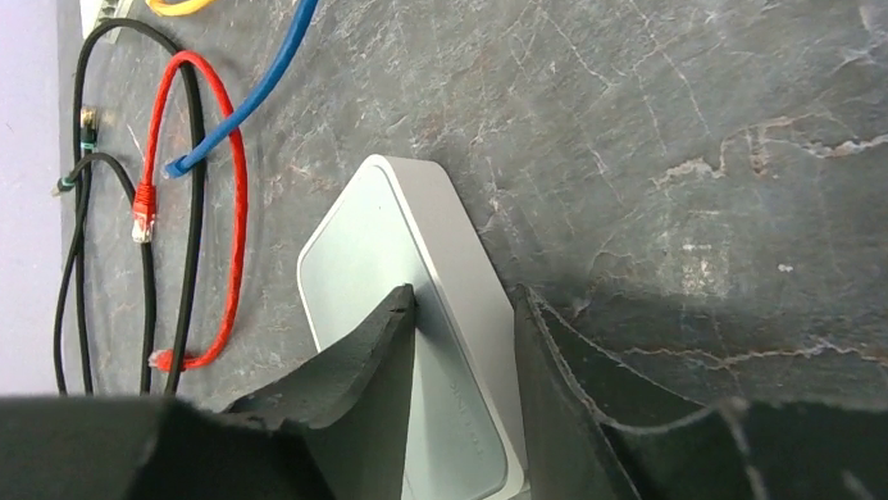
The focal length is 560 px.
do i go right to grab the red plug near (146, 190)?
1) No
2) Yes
1
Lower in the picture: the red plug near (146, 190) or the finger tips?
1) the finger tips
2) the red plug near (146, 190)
1
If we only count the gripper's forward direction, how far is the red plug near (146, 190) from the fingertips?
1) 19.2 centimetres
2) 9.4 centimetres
1
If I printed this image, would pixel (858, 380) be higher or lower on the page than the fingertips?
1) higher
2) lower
2
